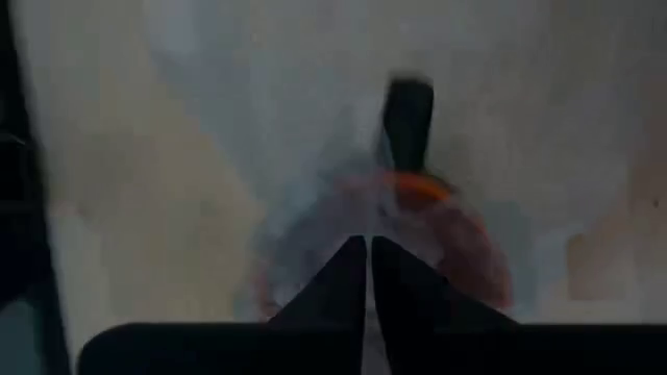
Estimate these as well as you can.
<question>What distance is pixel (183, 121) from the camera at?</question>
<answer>About 22.1 cm.</answer>
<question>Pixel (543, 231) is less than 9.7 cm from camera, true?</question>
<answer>No.</answer>
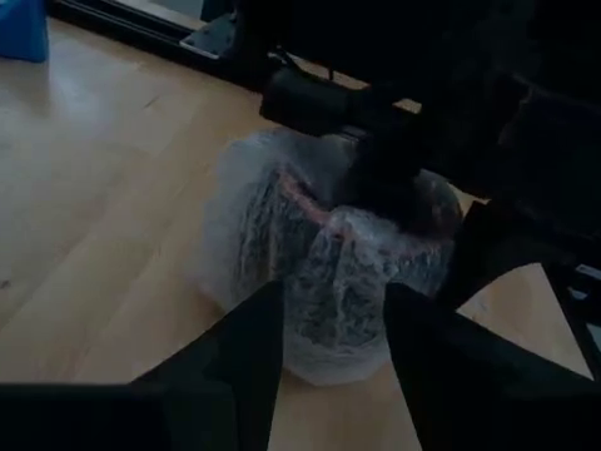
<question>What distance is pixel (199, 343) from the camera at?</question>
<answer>About 7.0 cm.</answer>
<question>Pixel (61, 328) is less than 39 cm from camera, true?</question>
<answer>Yes.</answer>
